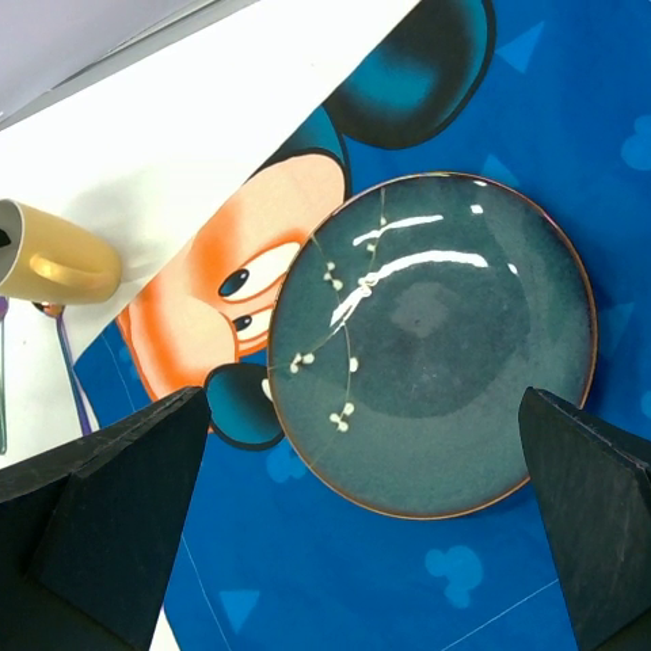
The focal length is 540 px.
To bring the yellow mug and the gripper together by moving only the yellow mug, which way should it go in the camera view: left or right?
Answer: right
Moving the yellow mug the least distance sideways to touch a side border, which border, left or right, would it touch?
Answer: left
